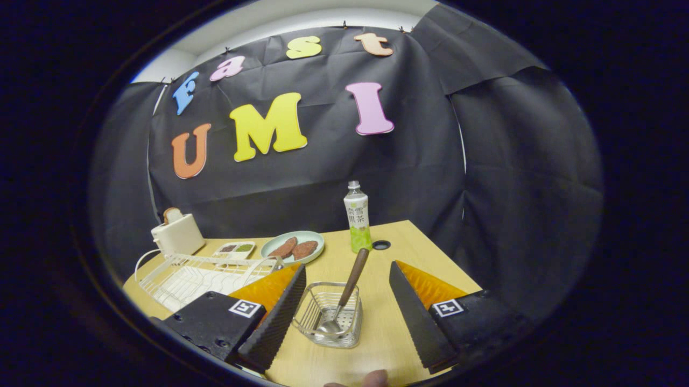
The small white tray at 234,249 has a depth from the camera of 49.1 centimetres.
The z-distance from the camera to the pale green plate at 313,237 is 56.0 centimetres.
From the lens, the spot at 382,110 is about 65.9 centimetres away.
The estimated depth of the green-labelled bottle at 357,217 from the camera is 42.2 centimetres.
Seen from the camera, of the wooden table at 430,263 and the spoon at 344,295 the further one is the wooden table.
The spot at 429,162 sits 70.7 centimetres from the camera.
